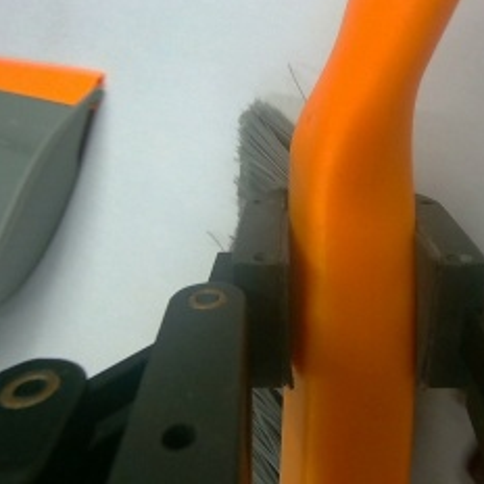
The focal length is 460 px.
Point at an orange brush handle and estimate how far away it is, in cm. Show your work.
Position in the image: (347, 424)
Edge pixels: (292, 224), (412, 237)
Span in the image = sqrt((412 - 292)^2 + (237 - 224)^2) = 121 px
Physical span: about 2.2 cm
Depth = focal length * physical span / span in the image = 460 * 2.2 / 121 = 8.4 cm
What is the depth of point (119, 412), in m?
0.07
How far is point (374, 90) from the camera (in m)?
0.07
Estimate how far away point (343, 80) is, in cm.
7.1
